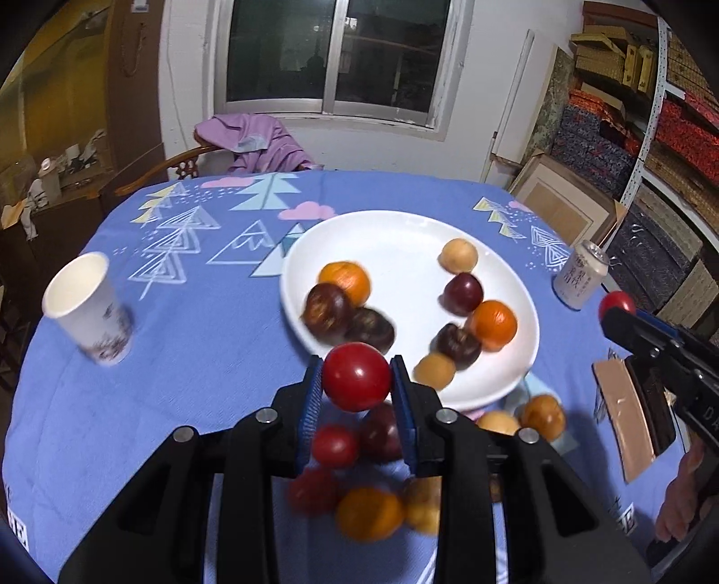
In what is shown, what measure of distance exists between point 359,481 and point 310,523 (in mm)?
45

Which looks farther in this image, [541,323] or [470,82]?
[470,82]

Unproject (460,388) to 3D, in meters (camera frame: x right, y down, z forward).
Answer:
(0.084, 0.074, 0.200)

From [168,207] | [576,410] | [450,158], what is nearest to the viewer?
[576,410]

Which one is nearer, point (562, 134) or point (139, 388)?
point (139, 388)

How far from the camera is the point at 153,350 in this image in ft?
0.644

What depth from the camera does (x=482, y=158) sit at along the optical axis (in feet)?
4.146

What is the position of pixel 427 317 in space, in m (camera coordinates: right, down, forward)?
(0.070, 0.021, 0.261)

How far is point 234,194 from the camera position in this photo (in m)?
0.395

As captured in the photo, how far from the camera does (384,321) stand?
0.218m

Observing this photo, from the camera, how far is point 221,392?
0.186m

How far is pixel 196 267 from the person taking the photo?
278 millimetres

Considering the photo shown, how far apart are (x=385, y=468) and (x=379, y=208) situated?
353 millimetres

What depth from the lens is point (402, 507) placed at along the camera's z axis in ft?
0.408

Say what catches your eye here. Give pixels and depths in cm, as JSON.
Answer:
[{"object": "blue cloth", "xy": [202, 337], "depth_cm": 21.7}]

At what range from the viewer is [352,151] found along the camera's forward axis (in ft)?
3.906

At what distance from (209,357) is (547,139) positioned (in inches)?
71.03

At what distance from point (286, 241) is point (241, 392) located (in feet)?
0.645
